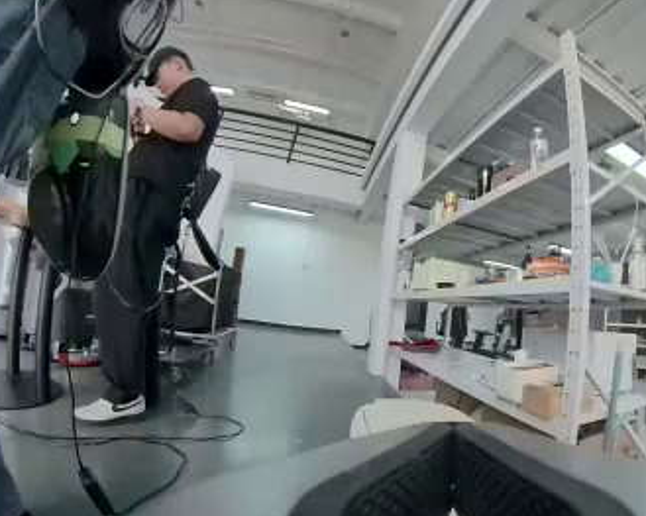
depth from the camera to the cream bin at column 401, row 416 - 55.5 cm
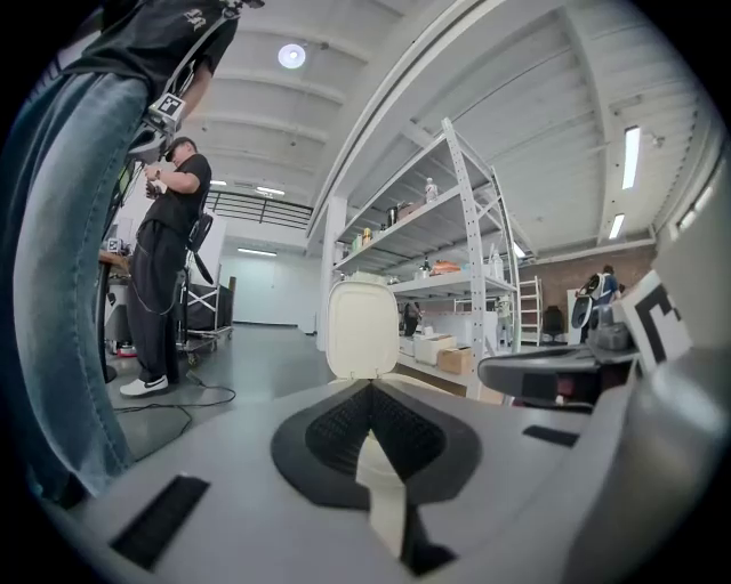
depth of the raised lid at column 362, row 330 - 40.4 cm
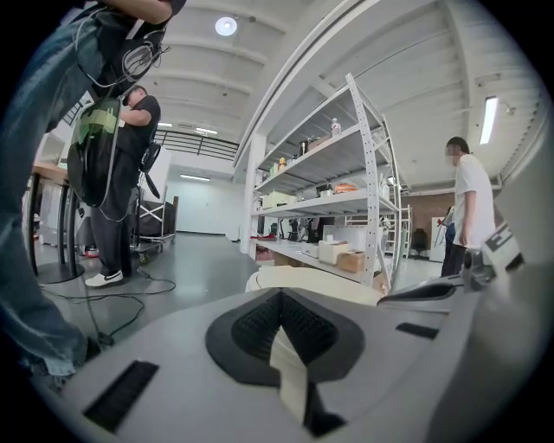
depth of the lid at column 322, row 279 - 29.2 cm
